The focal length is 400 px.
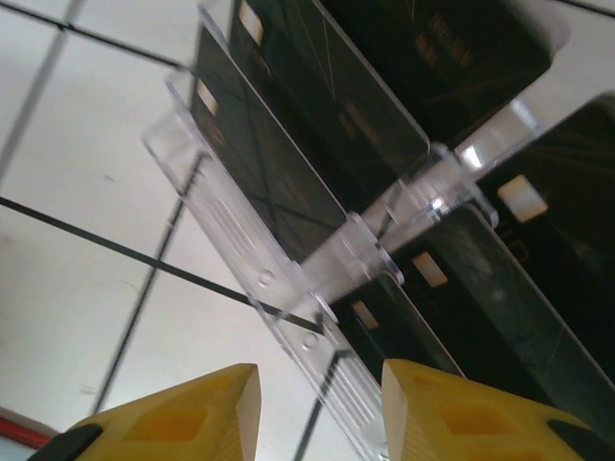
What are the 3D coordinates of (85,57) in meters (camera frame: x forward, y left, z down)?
(0.215, 0.120, -0.093)

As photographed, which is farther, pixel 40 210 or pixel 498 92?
pixel 40 210

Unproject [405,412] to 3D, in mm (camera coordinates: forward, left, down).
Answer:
(70, -17, 32)

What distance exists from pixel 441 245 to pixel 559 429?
0.061 meters

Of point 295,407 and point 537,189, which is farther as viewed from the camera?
point 295,407

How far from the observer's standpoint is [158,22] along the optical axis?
215mm

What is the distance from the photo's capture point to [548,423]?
2.40 inches

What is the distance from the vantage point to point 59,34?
0.218 m

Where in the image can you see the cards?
[321, 131]

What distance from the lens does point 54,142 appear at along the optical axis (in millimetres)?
211

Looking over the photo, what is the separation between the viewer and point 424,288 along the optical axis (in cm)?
12.6

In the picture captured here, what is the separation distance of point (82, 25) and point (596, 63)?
270 mm

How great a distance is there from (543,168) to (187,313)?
6.42 inches

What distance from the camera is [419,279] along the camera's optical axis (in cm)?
12.6

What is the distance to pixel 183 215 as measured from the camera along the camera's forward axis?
0.202 metres

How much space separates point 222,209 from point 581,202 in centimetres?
15.2

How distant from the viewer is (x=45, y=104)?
21.3cm

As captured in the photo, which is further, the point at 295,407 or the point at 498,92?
the point at 295,407
